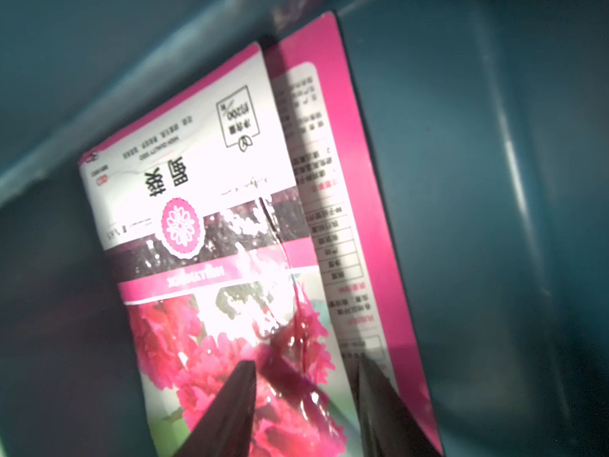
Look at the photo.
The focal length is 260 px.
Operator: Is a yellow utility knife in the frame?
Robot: nope
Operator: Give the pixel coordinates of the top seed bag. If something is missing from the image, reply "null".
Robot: (197, 221)
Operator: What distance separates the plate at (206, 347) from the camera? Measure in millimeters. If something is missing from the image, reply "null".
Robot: null
